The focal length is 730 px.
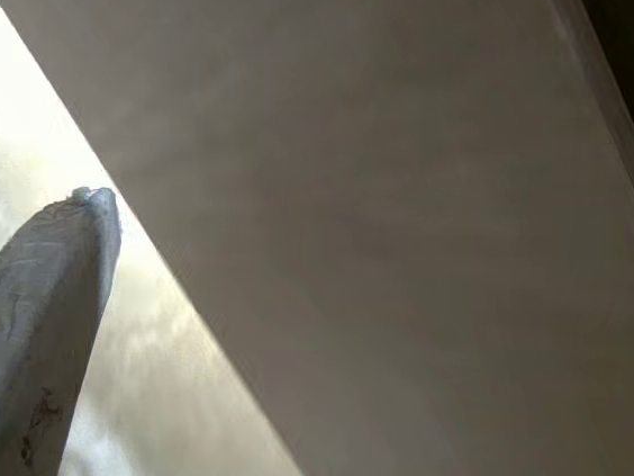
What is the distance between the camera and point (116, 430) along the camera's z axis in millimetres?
482

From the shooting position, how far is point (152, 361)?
489 mm

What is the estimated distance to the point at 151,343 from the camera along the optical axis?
0.488 meters

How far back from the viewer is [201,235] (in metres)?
0.289

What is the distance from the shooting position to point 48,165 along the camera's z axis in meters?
0.459

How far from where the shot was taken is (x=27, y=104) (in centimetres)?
45.2

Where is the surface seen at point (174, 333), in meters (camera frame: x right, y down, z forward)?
(-0.096, 0.065, 0.494)

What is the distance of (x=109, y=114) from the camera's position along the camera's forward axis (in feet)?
0.957

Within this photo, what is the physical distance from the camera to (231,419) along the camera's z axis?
511 millimetres

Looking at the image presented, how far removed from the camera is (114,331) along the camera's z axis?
0.487 m
